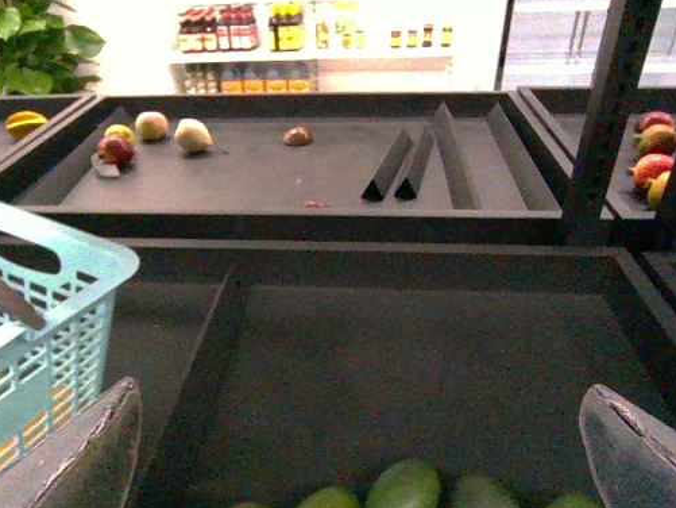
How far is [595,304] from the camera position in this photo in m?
0.80

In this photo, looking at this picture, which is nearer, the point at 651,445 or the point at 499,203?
the point at 651,445

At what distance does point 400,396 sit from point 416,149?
772 millimetres

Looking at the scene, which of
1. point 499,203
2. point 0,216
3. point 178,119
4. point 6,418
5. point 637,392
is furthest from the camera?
point 178,119

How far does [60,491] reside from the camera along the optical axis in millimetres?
70

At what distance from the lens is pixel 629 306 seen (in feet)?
2.41

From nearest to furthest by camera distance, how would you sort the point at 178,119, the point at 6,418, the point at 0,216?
the point at 6,418, the point at 0,216, the point at 178,119

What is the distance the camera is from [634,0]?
0.66 metres

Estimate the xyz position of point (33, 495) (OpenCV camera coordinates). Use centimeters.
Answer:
(-3.9, 3.1, 6.6)

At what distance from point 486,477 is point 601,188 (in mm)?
475

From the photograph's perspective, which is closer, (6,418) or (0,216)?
(6,418)

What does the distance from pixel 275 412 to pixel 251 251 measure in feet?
0.94

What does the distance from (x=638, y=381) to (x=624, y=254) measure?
210mm

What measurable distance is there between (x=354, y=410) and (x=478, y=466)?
0.15 m

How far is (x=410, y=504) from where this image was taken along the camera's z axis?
47.6 centimetres

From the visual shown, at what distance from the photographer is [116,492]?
3.39 inches

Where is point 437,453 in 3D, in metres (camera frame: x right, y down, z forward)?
(0.105, 0.210, 0.560)

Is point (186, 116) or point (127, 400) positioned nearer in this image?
point (127, 400)

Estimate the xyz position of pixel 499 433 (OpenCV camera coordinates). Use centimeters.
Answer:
(17.7, 19.6, 58.6)

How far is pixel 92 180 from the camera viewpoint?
1.19 meters

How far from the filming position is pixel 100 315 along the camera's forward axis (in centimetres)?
41.8

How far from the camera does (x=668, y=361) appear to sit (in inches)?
24.99

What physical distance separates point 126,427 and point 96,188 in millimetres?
1182
